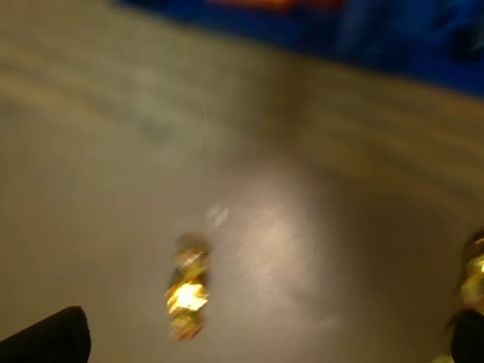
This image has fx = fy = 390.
To grasp the gold-wrapped candy near column 186, row 294, what opening width is needed? I need it in centimeters. Just the number.
2.0
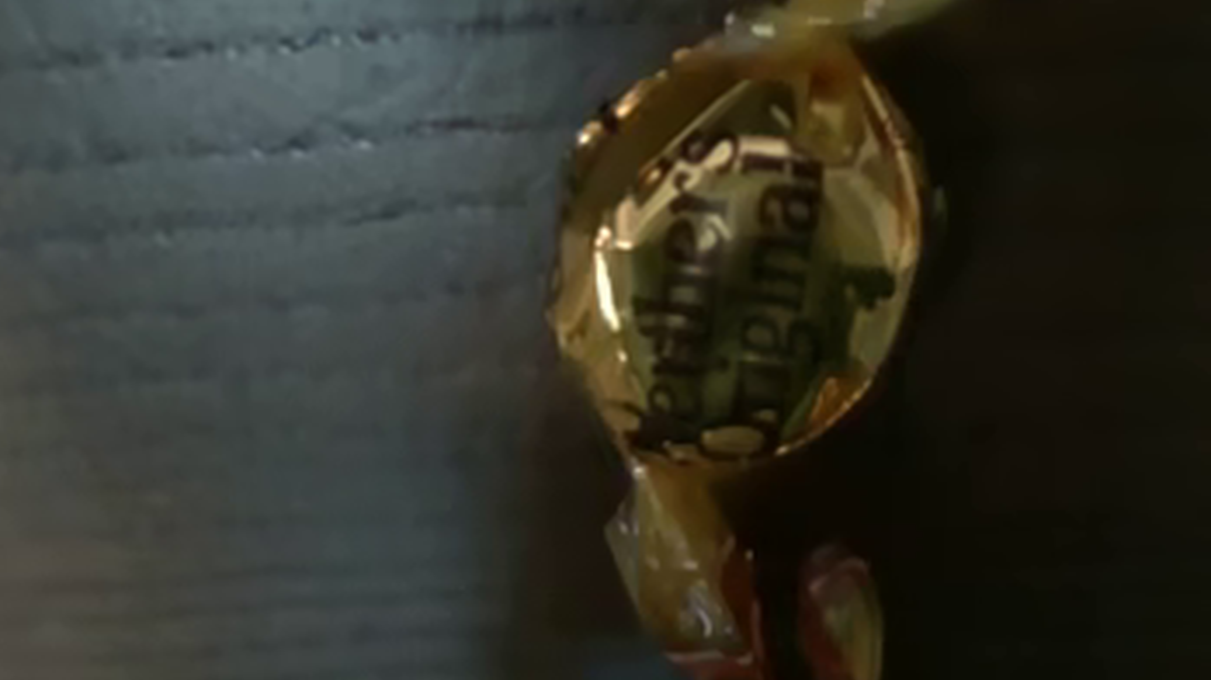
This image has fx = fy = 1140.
To grasp the gold foil-wrapped candy near column 744, row 213, what opening width is needed? I need it in centimeters. Just the number.
2.1
